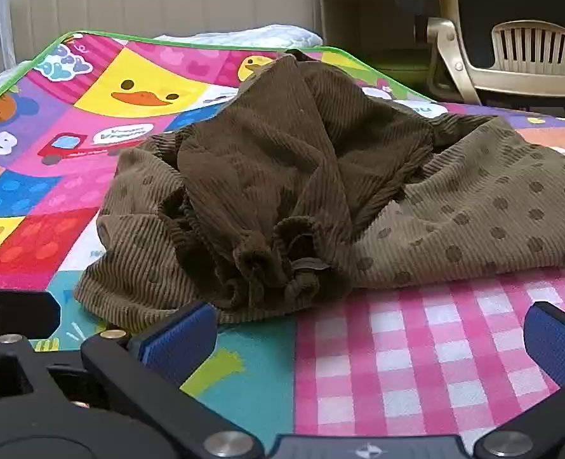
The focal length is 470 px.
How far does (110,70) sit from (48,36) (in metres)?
1.298

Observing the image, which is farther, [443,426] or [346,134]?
[346,134]

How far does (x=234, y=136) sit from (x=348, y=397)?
24.4 centimetres

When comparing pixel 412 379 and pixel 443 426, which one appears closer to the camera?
pixel 443 426

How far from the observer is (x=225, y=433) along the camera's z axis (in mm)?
63

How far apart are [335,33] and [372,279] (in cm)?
138.4

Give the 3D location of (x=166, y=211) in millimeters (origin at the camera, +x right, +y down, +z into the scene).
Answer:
(-72, -10, 288)

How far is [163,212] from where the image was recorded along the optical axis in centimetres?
28.1

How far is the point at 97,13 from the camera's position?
62.17 inches

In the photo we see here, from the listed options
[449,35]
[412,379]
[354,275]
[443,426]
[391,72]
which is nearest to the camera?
[443,426]

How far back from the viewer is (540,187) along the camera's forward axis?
0.270 meters

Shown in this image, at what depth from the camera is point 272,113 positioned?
1.222 feet

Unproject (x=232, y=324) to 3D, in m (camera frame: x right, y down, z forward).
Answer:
(-0.029, 0.053, 0.263)

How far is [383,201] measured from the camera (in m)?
0.316

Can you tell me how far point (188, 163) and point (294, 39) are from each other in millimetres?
1032

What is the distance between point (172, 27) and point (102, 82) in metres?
0.884

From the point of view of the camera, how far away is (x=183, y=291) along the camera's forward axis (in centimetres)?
27.4

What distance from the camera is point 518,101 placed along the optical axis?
95.6cm

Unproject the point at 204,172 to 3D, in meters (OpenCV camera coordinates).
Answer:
(-0.046, -0.032, 0.274)

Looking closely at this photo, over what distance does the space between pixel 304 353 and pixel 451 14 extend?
0.988 metres

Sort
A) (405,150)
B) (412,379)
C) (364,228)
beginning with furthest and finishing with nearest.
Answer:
(405,150)
(364,228)
(412,379)

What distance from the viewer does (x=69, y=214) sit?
1.354ft

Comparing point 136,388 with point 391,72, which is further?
point 391,72
